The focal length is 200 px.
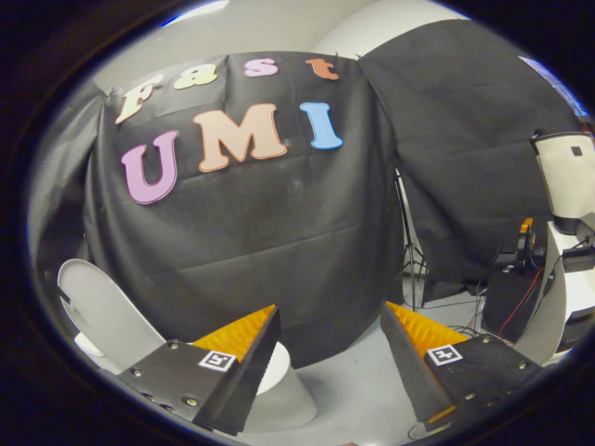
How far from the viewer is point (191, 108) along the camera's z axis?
721mm

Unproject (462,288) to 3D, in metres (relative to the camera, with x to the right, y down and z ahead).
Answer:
(0.951, 0.440, 0.839)

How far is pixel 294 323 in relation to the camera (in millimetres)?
795

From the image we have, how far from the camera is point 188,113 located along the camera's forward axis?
71.9 centimetres

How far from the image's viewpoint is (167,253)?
0.712 m

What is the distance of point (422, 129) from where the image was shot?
31.02 inches

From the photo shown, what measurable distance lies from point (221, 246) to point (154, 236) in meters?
0.320

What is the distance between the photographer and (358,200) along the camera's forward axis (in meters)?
0.864

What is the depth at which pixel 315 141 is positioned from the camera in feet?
2.824

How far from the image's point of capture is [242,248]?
2.559 ft

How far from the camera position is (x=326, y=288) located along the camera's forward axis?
832 mm

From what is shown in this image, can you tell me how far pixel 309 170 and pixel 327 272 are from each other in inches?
20.25

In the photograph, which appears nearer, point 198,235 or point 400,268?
point 198,235

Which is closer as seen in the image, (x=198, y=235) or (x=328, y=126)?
(x=198, y=235)

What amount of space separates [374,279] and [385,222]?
13.19 inches

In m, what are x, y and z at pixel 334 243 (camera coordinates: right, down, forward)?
(0.155, 0.101, 0.844)

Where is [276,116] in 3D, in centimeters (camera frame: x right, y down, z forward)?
(-11.6, -56.5, 82.6)

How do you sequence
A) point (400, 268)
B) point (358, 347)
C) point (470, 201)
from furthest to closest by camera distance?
point (400, 268) → point (358, 347) → point (470, 201)

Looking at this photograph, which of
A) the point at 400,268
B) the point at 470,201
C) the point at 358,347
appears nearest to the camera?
the point at 470,201

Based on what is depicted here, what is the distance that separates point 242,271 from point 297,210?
360mm

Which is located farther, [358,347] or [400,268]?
[400,268]

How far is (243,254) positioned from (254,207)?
216mm

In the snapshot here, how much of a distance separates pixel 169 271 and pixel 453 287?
1.460 metres
